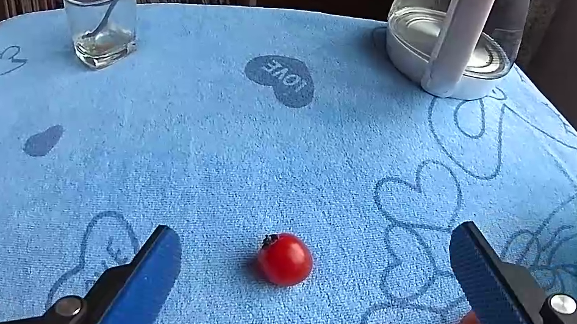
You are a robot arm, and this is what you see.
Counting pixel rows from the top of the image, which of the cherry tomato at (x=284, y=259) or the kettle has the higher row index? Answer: The cherry tomato
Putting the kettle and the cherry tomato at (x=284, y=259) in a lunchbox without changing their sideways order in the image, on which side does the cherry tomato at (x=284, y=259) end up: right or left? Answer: Left
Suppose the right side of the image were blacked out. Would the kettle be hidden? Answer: Yes
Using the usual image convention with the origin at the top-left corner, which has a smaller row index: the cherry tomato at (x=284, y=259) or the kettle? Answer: The kettle
